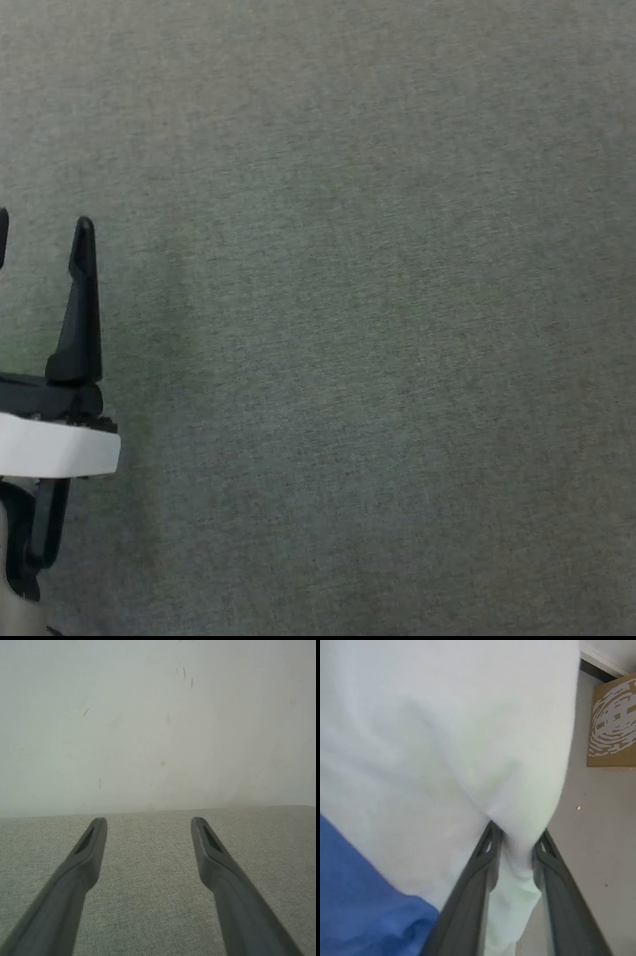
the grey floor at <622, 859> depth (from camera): 71.6 cm.
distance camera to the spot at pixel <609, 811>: 67.3 cm.
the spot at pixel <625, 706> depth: 51.0 cm.
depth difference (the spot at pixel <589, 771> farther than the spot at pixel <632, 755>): 13.5 cm.
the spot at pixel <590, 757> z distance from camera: 61.4 cm.
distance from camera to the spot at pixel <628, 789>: 69.5 cm.
